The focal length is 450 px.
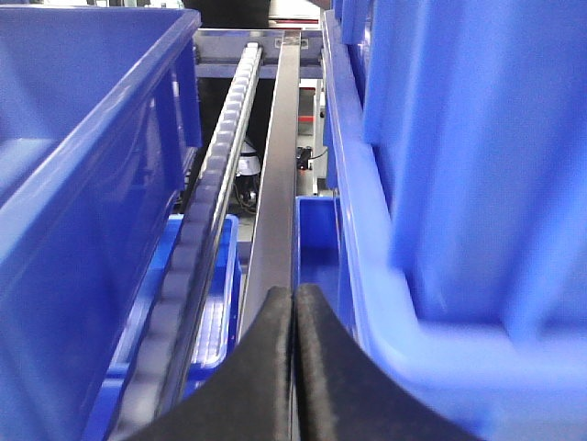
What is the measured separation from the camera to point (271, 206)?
1.597 ft

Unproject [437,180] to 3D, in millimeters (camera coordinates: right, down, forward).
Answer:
(52, -9, 165)

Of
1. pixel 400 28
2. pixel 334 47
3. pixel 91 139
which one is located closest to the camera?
pixel 400 28

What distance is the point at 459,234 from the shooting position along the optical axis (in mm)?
157

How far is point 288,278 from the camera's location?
398 mm

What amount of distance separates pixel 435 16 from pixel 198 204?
0.393 m

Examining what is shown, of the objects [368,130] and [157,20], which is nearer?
[368,130]

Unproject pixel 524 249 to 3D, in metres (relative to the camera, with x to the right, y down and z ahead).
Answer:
(0.082, 0.016, 0.161)

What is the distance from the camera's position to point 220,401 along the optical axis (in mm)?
67

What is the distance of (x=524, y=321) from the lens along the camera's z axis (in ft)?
0.522

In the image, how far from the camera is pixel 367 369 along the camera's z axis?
0.078 m

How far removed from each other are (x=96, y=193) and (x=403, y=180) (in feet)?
0.703

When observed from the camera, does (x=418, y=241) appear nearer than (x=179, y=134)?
Yes

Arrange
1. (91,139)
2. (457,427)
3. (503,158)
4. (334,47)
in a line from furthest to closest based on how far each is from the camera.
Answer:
(334,47)
(91,139)
(503,158)
(457,427)

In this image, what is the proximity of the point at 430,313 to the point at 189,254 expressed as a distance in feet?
1.003

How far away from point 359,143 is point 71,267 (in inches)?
7.27

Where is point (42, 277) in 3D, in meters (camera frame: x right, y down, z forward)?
(-0.127, 0.037, 0.231)

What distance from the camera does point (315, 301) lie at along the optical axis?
0.343 feet

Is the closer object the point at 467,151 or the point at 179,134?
the point at 467,151

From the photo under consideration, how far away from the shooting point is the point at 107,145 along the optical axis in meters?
0.274

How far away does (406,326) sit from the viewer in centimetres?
15.8

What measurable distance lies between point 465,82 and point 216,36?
2.744 feet

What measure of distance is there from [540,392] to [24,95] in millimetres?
630
